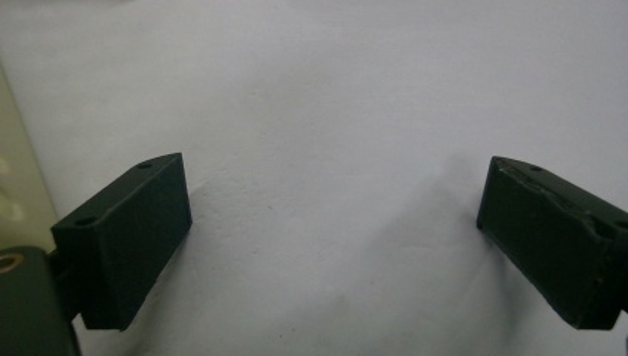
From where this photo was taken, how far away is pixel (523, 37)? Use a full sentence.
Along the camera's viewing axis, pixel (523, 37) is 14 cm out.
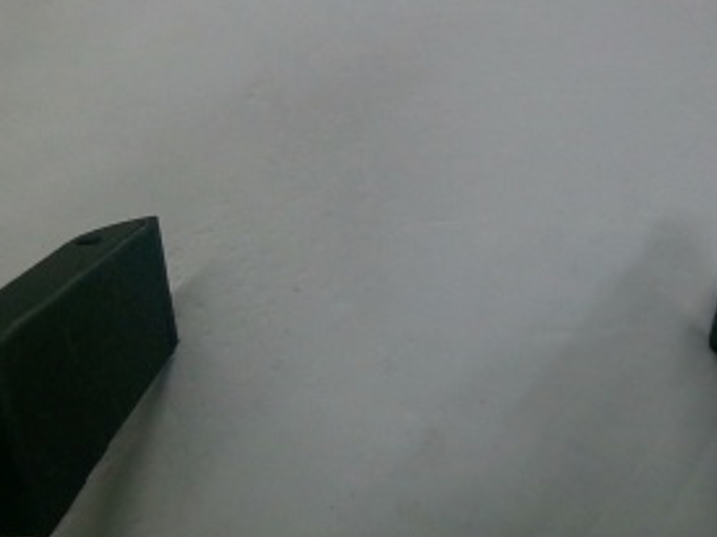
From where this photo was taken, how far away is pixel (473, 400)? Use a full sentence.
Along the camera's viewing axis, pixel (473, 400) is 9 cm out.
